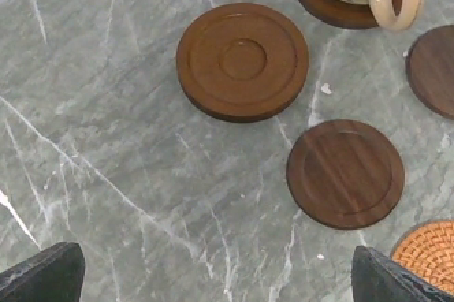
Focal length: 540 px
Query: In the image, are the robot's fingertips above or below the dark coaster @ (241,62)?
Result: below
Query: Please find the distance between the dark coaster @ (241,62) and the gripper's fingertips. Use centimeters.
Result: 32.3 centimeters
